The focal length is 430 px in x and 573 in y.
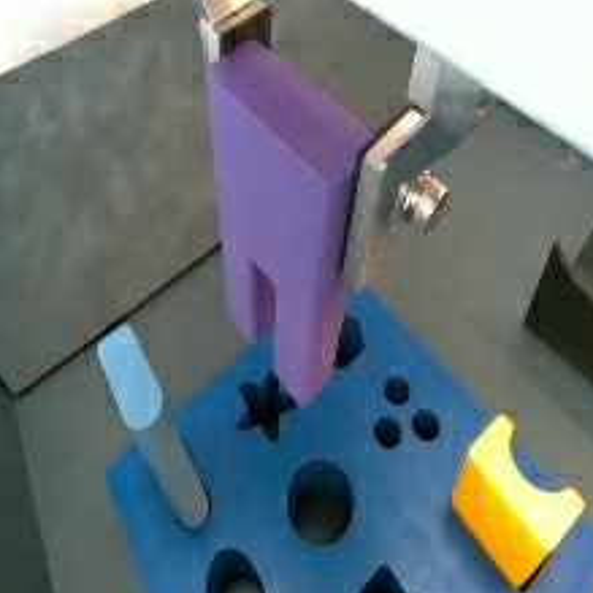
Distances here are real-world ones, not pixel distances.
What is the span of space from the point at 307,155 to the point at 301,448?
0.207 meters

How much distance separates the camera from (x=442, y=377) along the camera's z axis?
0.315 metres

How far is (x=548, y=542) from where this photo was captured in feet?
0.685

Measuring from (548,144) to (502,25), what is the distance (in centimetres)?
54.1

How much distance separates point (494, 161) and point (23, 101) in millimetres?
513

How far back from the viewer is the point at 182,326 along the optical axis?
419 millimetres

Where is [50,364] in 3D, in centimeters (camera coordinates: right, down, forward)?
(-23.8, 4.9, 39.5)

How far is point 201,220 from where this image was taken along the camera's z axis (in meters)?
0.458

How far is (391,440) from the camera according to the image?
0.314 meters

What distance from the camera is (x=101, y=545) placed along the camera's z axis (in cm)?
31.7

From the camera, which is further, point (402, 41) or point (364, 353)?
point (402, 41)

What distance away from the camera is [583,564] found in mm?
250

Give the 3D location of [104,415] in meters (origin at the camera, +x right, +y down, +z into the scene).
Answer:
(-0.174, 0.081, 0.374)

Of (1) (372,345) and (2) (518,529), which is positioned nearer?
(2) (518,529)

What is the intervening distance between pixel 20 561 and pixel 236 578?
15.5cm

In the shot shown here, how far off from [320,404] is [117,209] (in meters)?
0.261

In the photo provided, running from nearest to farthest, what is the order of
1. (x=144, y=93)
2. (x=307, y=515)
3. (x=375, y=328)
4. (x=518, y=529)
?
1. (x=518, y=529)
2. (x=307, y=515)
3. (x=375, y=328)
4. (x=144, y=93)

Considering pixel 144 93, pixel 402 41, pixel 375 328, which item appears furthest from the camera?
pixel 402 41

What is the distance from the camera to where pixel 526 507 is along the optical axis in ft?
0.712

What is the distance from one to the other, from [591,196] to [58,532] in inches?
22.45

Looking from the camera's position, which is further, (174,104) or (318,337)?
(174,104)

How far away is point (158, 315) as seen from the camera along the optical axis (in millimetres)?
429

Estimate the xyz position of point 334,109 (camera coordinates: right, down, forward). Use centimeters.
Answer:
(1.1, -4.2, 12.7)
